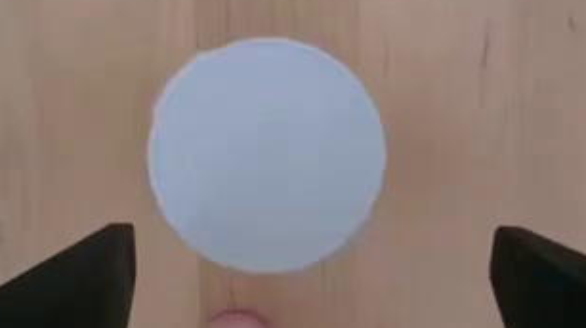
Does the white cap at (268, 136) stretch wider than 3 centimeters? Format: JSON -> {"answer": true}
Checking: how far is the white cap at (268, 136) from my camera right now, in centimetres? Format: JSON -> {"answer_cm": 11.4}
